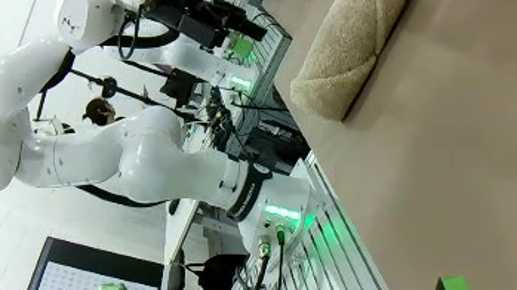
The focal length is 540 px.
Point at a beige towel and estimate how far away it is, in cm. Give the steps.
Position in the image: (363, 15)
Edges: (319, 31), (376, 60)
Size in the image = √((376 − 319)² + (60 − 31)²) = 64 px
True size ≈ 8.7 cm
Depth = focal length × true size / size in the image = 540 × 8.7 / 64 = 73.4 cm
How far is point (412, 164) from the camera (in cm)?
55.4
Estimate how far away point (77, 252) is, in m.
1.388
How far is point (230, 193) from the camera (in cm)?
108.5
